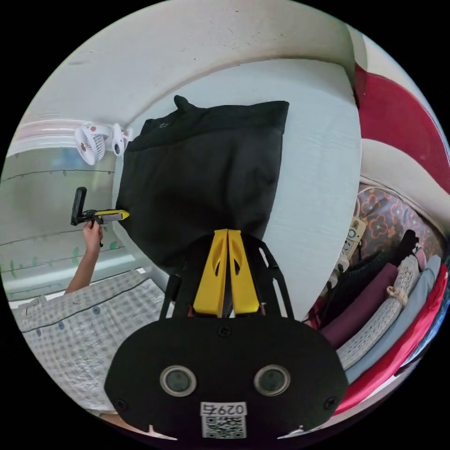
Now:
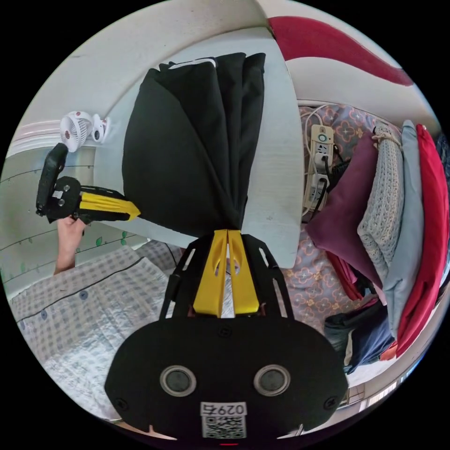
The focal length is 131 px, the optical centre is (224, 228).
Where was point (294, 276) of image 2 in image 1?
hidden
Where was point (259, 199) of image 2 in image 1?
hidden
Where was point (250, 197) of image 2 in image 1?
hidden
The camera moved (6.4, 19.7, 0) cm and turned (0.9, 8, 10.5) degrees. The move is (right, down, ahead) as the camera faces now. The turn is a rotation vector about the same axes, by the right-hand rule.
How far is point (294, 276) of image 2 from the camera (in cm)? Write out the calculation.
Match in image 1: hidden, so can't triangulate
Depth ≈ 38.9 cm
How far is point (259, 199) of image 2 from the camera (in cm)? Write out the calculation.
Match in image 1: hidden, so can't triangulate
Depth ≈ 16.5 cm
